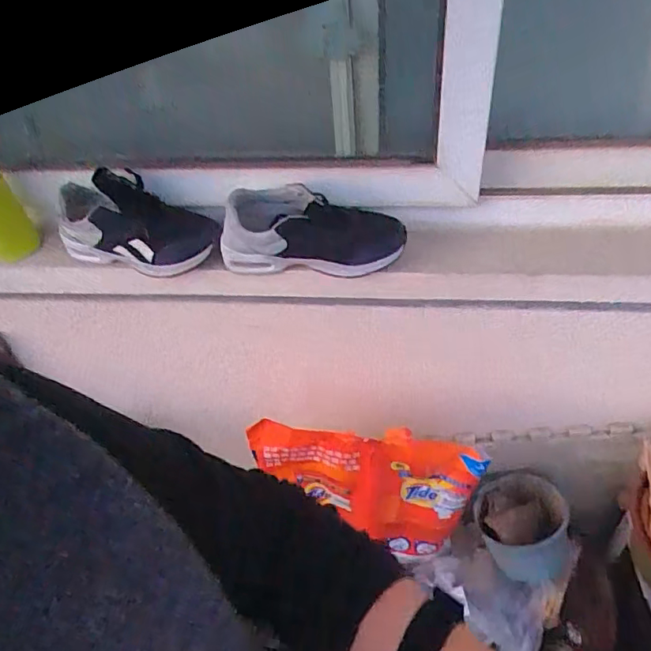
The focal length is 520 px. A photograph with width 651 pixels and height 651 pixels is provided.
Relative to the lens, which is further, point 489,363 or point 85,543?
point 489,363

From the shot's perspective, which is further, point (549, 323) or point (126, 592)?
point (549, 323)

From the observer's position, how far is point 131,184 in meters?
0.705

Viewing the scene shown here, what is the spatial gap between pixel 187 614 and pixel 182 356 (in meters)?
0.616

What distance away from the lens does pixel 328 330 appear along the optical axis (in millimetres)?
778

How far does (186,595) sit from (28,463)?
0.327ft

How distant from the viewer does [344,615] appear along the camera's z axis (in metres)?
0.348

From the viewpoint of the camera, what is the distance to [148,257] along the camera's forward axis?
0.702 meters

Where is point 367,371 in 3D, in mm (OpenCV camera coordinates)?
(68, 74, 826)

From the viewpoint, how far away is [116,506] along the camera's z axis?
0.223 metres

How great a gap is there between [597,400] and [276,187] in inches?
22.58

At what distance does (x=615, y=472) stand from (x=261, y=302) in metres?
0.665

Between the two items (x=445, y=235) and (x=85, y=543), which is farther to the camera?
(x=445, y=235)

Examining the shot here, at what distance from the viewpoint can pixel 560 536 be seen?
0.776 meters

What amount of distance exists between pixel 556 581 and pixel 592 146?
650 millimetres

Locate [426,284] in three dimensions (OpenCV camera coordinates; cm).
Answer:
(13.2, -5.5, 67.8)

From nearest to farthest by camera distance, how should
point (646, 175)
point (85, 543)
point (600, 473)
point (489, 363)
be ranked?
point (85, 543)
point (646, 175)
point (489, 363)
point (600, 473)

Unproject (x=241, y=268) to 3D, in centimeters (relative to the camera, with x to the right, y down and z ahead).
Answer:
(-11.6, -7.9, 71.0)

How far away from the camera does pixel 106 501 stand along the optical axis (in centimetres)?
21.9

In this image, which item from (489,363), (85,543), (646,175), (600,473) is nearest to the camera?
(85,543)

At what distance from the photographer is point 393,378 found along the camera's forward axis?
0.862 metres

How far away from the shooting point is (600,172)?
0.680 m

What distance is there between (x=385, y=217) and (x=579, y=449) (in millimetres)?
523
